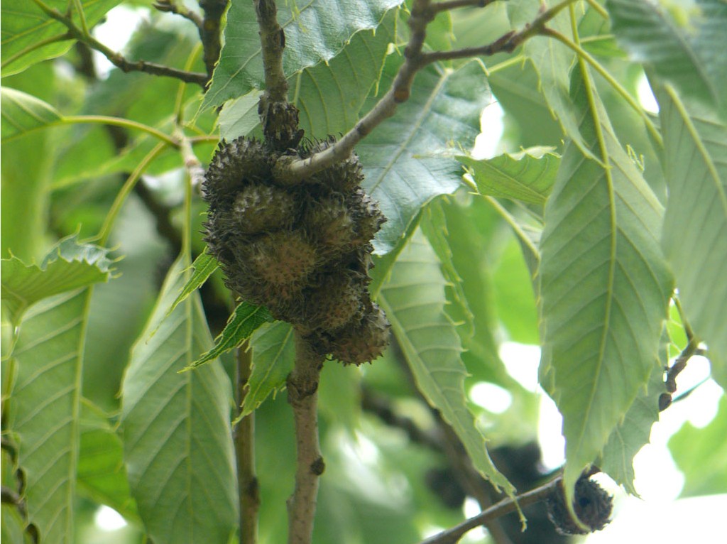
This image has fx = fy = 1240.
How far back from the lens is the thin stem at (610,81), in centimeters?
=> 36.2 cm
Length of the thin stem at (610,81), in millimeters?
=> 47 mm
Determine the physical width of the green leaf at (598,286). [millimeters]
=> 37 mm
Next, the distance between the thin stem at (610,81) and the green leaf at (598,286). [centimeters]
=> 6.2 cm
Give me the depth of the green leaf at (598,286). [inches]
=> 13.6 in
